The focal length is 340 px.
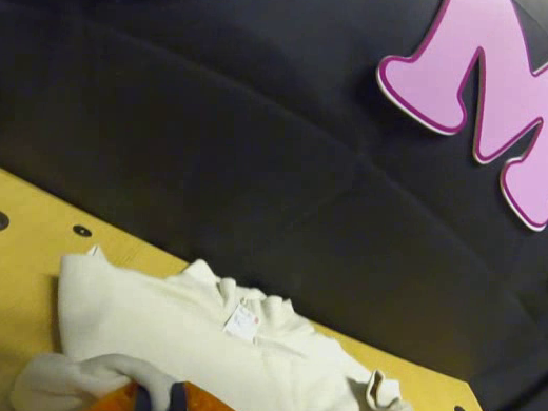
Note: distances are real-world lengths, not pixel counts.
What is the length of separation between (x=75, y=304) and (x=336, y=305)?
0.350 metres

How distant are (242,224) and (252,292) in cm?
11.0

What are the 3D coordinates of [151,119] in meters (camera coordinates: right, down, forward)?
(-0.123, -0.105, 0.328)

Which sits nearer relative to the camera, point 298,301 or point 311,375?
point 311,375

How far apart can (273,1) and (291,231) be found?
11.16 inches

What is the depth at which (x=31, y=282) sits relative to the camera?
0.810ft

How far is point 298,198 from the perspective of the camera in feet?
1.233

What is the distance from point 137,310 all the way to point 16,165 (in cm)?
30.6

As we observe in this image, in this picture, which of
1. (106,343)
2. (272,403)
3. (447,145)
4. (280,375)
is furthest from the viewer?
(447,145)

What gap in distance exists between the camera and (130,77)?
0.302 meters

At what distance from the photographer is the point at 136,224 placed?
15.94 inches

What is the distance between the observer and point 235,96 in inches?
12.53

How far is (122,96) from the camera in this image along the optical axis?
0.312 metres

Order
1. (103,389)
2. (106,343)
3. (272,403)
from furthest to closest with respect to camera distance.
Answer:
(272,403) → (106,343) → (103,389)

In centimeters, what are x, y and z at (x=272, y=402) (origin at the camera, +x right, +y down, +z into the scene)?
(1.2, 19.3, 25.4)

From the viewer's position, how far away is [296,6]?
0.274 m

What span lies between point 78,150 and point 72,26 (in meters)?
0.169

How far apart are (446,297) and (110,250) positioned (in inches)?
18.74

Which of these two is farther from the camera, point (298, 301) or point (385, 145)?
point (298, 301)

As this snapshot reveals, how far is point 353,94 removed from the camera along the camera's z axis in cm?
31.7

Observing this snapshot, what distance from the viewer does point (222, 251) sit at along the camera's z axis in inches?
16.37

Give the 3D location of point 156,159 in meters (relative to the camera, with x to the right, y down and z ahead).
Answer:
(-0.126, -0.059, 0.352)

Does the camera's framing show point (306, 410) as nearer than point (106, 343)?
No
